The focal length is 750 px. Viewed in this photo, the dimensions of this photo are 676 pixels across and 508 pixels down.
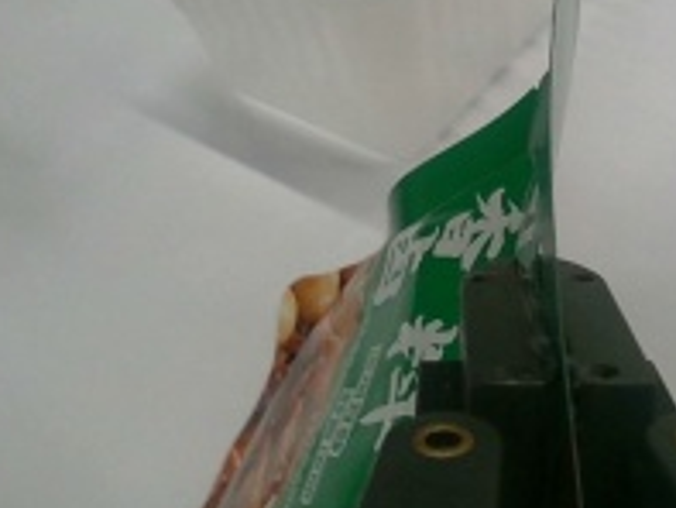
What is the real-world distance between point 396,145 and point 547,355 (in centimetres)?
24.9

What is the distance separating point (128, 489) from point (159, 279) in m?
0.092

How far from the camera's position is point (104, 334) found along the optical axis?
0.323 metres

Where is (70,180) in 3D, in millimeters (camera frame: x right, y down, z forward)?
(-127, -35, 389)

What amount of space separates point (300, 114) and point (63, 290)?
130 mm

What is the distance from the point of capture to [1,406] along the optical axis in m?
0.314

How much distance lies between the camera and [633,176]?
0.302m

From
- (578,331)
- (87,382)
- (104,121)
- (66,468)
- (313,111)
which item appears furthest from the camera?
(104,121)

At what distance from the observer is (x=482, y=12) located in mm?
312

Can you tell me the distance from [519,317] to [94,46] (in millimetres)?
415

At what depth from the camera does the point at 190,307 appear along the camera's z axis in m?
0.320

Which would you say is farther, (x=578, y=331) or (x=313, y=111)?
(x=313, y=111)

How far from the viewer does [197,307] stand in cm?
31.9

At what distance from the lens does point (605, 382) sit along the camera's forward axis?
2.99 inches

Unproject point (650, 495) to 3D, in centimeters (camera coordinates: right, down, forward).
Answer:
(2.9, 2.2, 6.4)

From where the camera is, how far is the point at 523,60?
1.188 feet

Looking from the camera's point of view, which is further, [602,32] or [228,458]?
[602,32]
